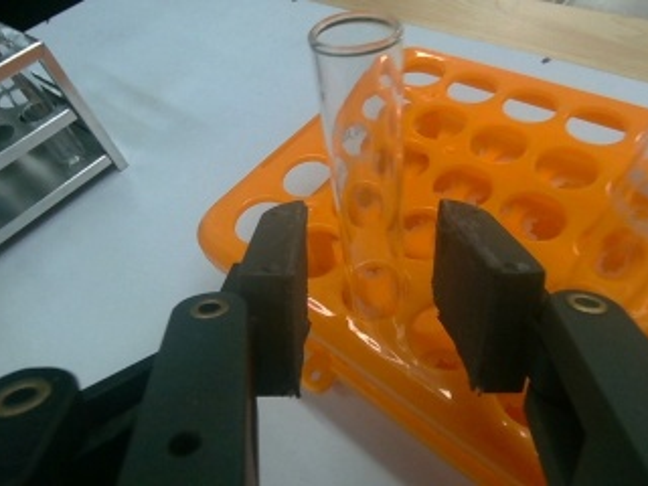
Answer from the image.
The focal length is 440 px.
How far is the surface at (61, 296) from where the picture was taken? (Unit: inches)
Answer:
7.9 inches or so.
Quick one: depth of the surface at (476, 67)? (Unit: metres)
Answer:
About 0.167 metres.
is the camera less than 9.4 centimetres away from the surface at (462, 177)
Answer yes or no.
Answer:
no
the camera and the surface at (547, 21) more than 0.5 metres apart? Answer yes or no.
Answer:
no
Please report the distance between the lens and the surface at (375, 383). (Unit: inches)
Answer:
4.3 inches or so.
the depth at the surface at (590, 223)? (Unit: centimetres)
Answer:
11.8 centimetres, roughly.
